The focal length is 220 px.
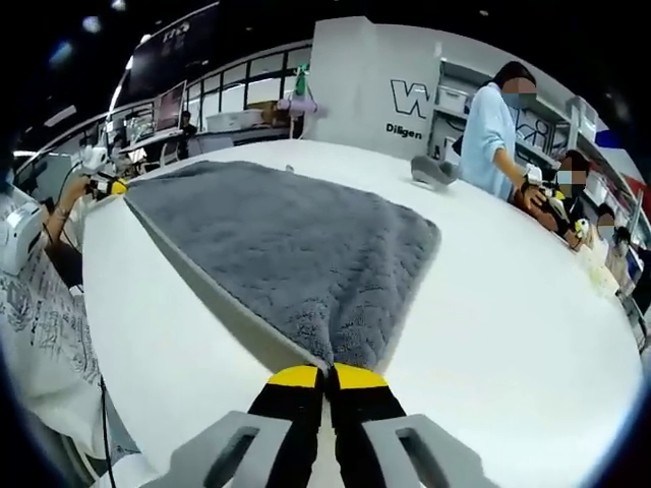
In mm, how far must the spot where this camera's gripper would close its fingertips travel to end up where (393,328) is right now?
46

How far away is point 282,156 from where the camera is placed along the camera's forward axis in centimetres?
66.9

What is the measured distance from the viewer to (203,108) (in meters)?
3.702

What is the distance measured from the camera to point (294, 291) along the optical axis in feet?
0.531

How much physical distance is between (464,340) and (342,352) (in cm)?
11.8

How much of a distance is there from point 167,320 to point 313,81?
3.035 m

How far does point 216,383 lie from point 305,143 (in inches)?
44.32

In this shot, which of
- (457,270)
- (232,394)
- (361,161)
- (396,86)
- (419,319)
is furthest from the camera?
(396,86)

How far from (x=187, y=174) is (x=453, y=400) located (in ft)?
2.046

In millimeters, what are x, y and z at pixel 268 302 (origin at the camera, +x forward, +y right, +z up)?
(150, -43, -30)

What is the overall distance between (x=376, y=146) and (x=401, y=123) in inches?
17.86

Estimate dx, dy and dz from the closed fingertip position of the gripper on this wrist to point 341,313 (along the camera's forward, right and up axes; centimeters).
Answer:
(2.0, -0.1, 1.9)

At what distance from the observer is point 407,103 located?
6.308 ft

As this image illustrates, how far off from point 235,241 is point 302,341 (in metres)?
0.138

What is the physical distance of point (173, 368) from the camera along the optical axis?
10.8 centimetres

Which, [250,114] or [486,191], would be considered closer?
[486,191]

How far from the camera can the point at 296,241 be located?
0.219m

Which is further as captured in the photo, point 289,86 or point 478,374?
point 289,86

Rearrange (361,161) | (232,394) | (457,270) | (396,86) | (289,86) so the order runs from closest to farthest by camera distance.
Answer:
(232,394) < (457,270) < (361,161) < (396,86) < (289,86)

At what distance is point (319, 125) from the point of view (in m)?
2.362

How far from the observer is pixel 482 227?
0.375 metres

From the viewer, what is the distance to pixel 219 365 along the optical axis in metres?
0.120

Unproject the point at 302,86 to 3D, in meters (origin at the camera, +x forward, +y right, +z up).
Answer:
(1.856, -0.282, 2.024)

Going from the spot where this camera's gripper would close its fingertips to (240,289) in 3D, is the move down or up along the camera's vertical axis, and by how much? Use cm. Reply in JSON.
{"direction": "up", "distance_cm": 3.4}

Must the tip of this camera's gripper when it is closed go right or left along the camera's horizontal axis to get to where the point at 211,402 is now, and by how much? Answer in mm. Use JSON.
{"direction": "left", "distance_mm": 83}

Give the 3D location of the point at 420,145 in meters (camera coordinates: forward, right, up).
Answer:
(2.132, 1.125, 1.397)

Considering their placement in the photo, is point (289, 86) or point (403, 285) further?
point (289, 86)
